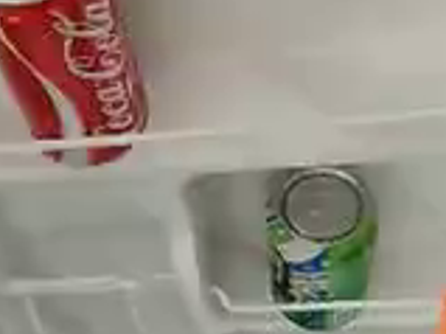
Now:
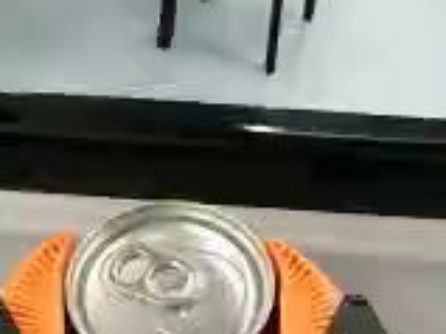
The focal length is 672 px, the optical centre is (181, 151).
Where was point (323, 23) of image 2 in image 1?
out of view
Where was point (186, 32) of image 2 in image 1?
out of view
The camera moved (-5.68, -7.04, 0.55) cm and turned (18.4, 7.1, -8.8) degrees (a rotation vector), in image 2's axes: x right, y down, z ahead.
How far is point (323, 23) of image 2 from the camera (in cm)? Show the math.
In image 1: out of view, so can't triangulate
Depth ≈ 228.3 cm
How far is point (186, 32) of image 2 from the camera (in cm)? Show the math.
In image 1: out of view, so can't triangulate
Depth ≈ 217.7 cm
